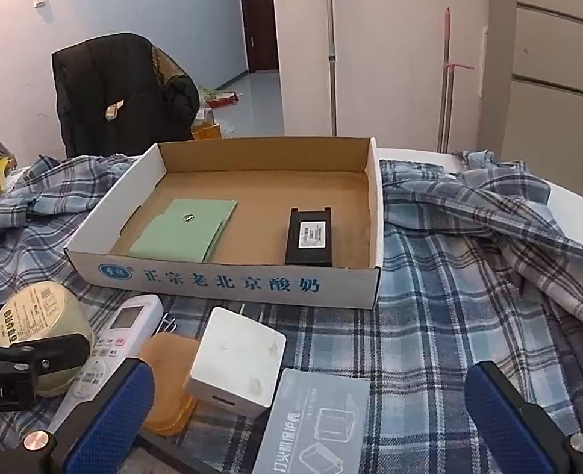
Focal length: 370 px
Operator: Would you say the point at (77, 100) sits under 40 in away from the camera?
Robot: No.
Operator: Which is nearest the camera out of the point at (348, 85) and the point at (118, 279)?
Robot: point at (118, 279)
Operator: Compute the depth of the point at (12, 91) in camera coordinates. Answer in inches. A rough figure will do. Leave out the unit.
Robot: 54
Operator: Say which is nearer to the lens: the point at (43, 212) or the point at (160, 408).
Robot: point at (160, 408)
